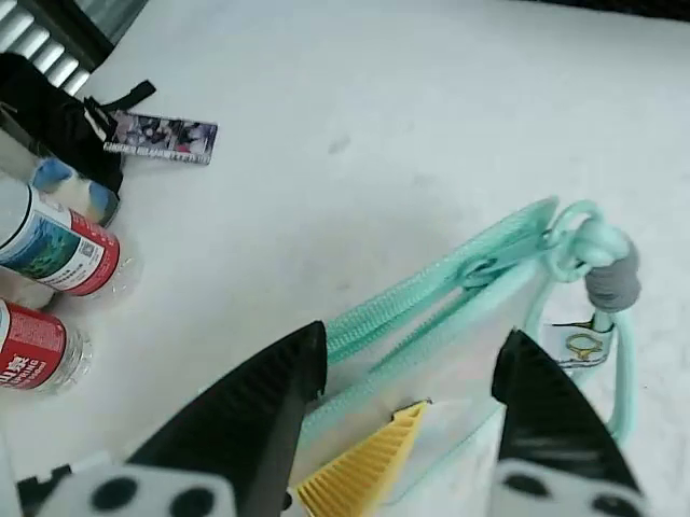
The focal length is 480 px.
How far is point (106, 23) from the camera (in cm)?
63.8
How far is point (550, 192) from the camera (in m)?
0.377
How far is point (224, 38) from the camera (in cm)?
58.1
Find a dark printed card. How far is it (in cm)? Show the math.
Pixel: (142, 135)
Opposite edges: (115, 131), (212, 144)
Apparent size = sqrt((212 - 115)**2 + (144 - 131)**2) = 98 px
Actual size ~ 9.6 cm
Distance from the camera = focal length * actual size / apparent size = 480 * 9.6 / 98 = 47.0 cm
